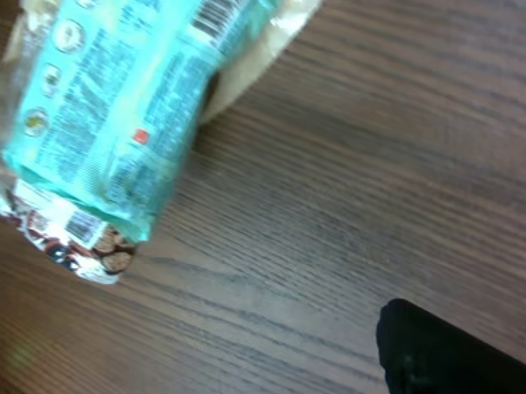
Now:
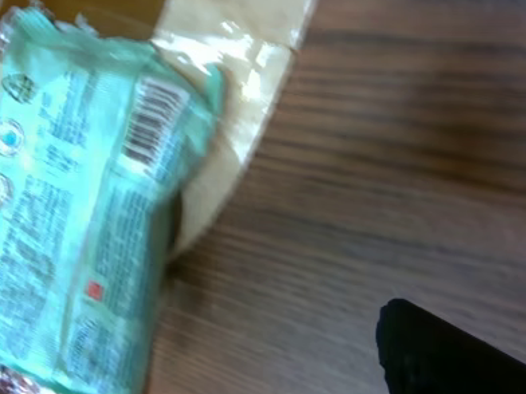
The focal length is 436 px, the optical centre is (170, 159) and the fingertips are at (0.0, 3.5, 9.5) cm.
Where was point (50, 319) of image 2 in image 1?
[97, 154]
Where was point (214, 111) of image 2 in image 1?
[275, 4]
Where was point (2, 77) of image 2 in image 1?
out of view
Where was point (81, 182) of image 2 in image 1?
[149, 43]
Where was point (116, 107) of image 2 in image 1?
out of view
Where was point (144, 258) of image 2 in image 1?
[194, 112]
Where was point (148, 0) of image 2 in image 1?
out of view
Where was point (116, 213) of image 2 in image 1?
[176, 73]
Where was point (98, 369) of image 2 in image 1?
[134, 198]
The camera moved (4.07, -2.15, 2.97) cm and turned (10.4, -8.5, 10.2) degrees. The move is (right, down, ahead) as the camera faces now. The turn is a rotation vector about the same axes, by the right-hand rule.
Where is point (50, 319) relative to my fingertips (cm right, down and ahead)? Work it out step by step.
In image 1: (97, 154)
Lens distortion: small
Without the rotation = (97, 154) rotated by (-10.4, 8.5, -10.2) degrees = (169, 240)
Disparity in x = 169 - 50 = 119 px
Pixels from centre = 169 - 170 = -1 px
Depth = (focal length · move right - pixels from centre · move ahead) / disparity = (436 · 4.07 - (-1) · 2.97) / 119 = (1774.52 - (-2.97)) / 119 = 1777.49 / 119 = 14.9 cm
Right of the camera = (x - centre x) · depth / focal length = (50 - 170) · 14.9 / 436 = -4.1 cm
Down from the camera = (y - centre y) · depth / focal length = (319 - 159) · 14.9 / 436 = 5.5 cm
From the fingertips = (right, down, depth) - fingertips = (-4.1, 5.5, 14.9) - (0.0, 3.5, 9.5) = (-4.1, 2.0, 5.4) cm
Would closing now pinch that exact spot? no
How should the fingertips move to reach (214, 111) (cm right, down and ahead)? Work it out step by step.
In image 1: (275, 4)
Lens distortion: small
Without the rotation = (275, 4) rotated by (-10.4, 8.5, -10.2) degrees = (316, 62)
Disparity in x = 316 - 214 = 102 px
Pixels from centre = 316 - 170 = 146 px
Depth = (focal length · move right - pixels from centre · move ahead) / disparity = (436 · 4.07 - 146 · 2.97) / 102 = (1774.52 - 433.62) / 102 = 1340.9 / 102 = 13.1 cm
Right of the camera = (x - centre x) · depth / focal length = (214 - 170) · 13.1 / 436 = 1.3 cm
Down from the camera = (y - centre y) · depth / focal length = (111 - 159) · 13.1 / 436 = -1.4 cm
From the fingertips = (right, down, depth) - fingertips = (1.3, -1.4, 13.1) - (0.0, 3.5, 9.5) = (1.3, -4.9, 3.6) cm
Would closing now pinch that exact spot? no
